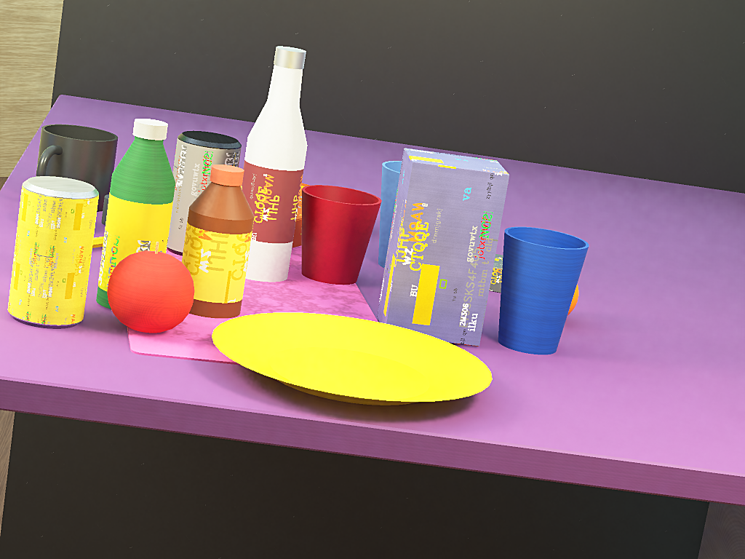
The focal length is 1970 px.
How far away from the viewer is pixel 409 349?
5.810ft

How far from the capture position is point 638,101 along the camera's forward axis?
290.1 centimetres

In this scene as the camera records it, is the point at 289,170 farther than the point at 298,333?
Yes

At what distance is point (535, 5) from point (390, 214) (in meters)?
0.857

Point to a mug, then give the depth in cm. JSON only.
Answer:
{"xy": [78, 156], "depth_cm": 213.4}

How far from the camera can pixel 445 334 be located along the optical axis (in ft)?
6.081

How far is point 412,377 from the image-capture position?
1713 mm

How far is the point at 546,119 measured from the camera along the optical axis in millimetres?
2900

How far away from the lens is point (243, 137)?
9.012 ft

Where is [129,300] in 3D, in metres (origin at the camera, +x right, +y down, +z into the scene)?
(-0.210, 0.018, 1.699)

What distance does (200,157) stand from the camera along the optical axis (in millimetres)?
1992

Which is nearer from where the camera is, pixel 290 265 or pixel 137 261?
pixel 137 261

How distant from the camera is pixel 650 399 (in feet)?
5.857

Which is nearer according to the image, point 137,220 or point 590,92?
point 137,220

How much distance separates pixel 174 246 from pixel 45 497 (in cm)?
108.9

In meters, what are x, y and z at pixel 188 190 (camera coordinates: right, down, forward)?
(-0.188, -0.091, 2.002)

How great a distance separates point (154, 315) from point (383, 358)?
210mm

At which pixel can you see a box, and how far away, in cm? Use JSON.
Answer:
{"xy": [443, 244], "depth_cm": 183.1}

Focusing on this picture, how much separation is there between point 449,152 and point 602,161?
230 mm
